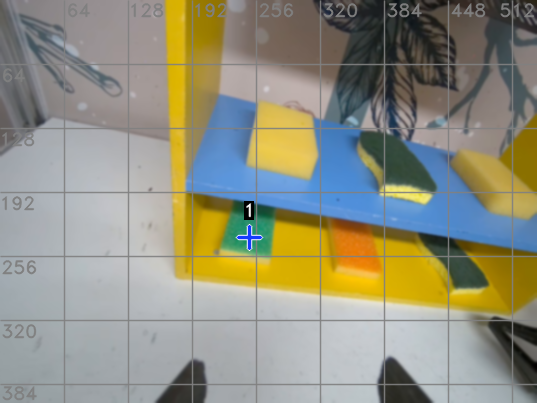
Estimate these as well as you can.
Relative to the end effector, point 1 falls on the left.
